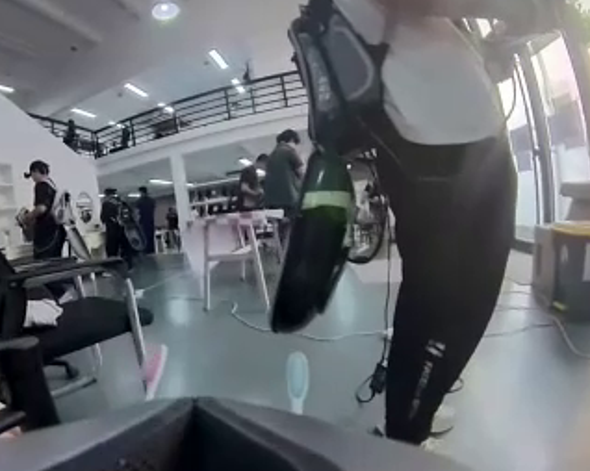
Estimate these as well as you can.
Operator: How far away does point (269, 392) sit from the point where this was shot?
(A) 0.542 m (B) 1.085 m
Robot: (B) 1.085 m
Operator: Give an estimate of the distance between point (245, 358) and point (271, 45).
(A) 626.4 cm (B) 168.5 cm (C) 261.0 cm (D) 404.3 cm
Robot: (A) 626.4 cm
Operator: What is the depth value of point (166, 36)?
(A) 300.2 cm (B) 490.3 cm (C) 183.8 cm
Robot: (B) 490.3 cm
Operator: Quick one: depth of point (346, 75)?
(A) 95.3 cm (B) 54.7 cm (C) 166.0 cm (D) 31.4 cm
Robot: (B) 54.7 cm
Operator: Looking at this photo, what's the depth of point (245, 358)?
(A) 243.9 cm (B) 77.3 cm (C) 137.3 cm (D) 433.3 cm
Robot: (C) 137.3 cm
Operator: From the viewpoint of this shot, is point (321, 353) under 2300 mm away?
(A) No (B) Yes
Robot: (B) Yes
